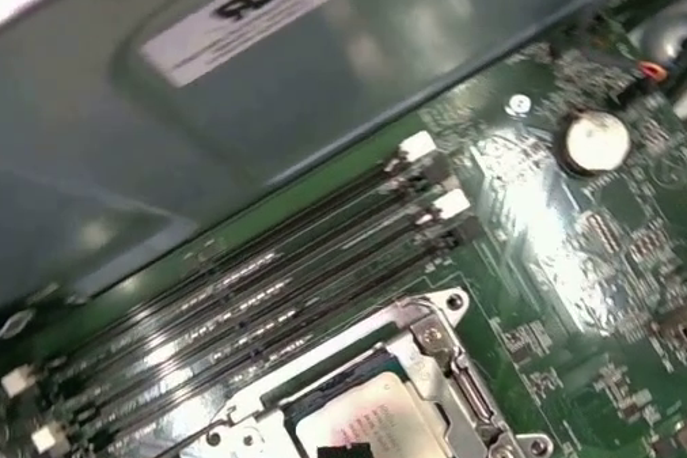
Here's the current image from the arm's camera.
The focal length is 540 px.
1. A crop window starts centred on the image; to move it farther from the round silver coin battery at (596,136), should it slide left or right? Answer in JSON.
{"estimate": "left"}
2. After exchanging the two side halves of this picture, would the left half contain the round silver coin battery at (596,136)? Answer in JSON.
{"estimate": "yes"}
